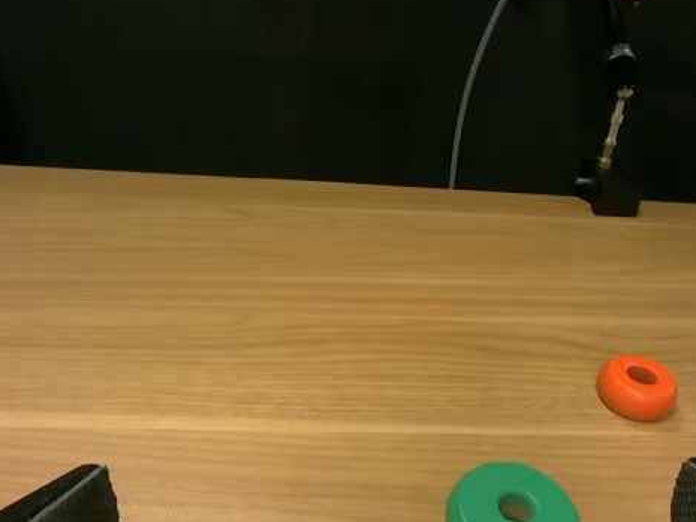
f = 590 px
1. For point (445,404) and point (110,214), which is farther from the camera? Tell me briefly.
That would be point (110,214).
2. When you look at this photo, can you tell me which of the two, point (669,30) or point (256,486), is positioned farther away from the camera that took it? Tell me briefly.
Probably point (669,30).
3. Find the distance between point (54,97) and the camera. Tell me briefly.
Estimated at 682 mm.
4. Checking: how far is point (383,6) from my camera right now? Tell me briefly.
632 mm from the camera.
